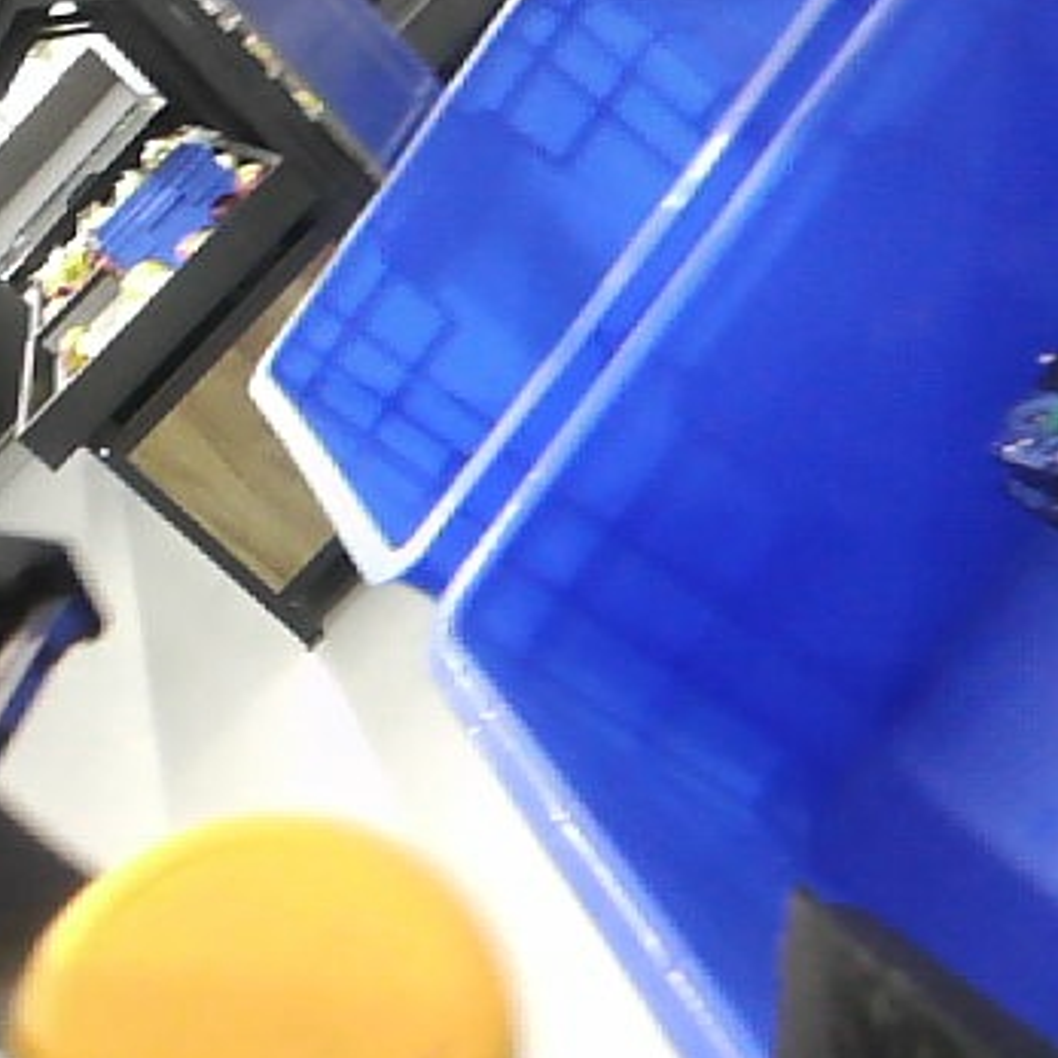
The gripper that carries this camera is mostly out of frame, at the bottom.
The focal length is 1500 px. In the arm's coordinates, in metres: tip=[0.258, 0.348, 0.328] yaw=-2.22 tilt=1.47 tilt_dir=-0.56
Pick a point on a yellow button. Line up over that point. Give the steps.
Yellow button: at (260, 1038)
Going straight down, the gripper lands at: (361, 1036)
Error right in the picture ≈ -0.003 m
Error up in the picture ≈ -0.005 m
Picture right, in the arm's axes = (cos(yaw), sin(yaw)) = (cos(-2.22), sin(-2.22)) = (-0.605, -0.797)
Picture up, in the arm's axes = (-sin(yaw), cos(yaw)) = (0.797, -0.605)
Move = error right × picture right + error up × picture up = -0.003 × (-0.605, -0.797) + (-0.005) × (0.797, -0.605) = (-0.002, 0.005) m
Goal = tip + move = (0.258, 0.348) + (-0.002, 0.005) = (0.256, 0.353) m
Length of the move = √((-0.002)² + 0.005²) = 0.005 m
Lined up before the move (within 0.02 m)? 0.005 < 0.02, so yes
